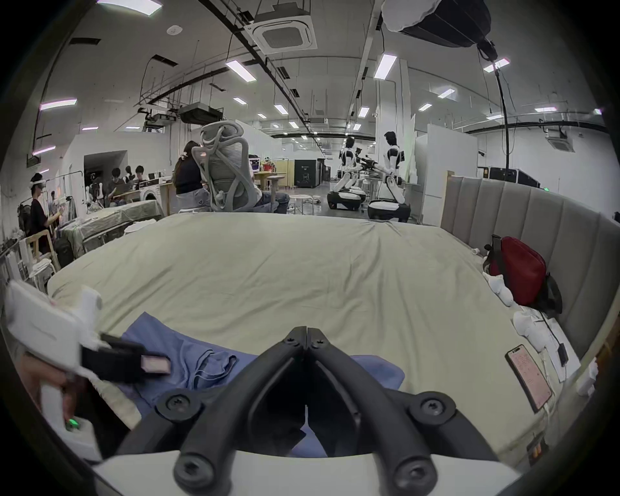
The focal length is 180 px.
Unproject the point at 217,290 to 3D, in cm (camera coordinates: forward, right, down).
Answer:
(39.3, -21.8, 9.9)

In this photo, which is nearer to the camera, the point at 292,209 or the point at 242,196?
the point at 242,196

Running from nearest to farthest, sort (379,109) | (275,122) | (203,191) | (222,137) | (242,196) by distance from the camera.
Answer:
(222,137)
(242,196)
(203,191)
(379,109)
(275,122)

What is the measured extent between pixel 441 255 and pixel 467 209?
0.392 metres

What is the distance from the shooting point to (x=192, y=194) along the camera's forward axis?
1.483 meters

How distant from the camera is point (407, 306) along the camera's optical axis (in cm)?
35.7

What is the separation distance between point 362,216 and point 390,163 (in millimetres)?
1116

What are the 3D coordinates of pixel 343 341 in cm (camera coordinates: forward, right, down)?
(28.1, 5.7, 15.7)

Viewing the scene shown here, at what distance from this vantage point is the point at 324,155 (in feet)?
22.417

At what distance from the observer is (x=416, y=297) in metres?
0.383

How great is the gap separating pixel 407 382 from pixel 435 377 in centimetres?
5.3

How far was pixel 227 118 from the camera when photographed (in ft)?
18.632

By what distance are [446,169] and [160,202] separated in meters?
4.434

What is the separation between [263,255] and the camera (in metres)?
0.573

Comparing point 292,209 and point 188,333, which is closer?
point 188,333

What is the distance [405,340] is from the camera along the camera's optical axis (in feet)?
0.894

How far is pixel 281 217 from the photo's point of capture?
1062 millimetres

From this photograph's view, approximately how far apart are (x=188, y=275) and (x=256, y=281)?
209mm

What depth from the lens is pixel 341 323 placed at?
32.1cm

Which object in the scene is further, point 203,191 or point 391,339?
point 203,191

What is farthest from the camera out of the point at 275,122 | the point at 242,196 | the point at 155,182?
the point at 275,122

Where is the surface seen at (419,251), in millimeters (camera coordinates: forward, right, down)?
(631, 422, 13)

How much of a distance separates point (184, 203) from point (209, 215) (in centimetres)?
73.0
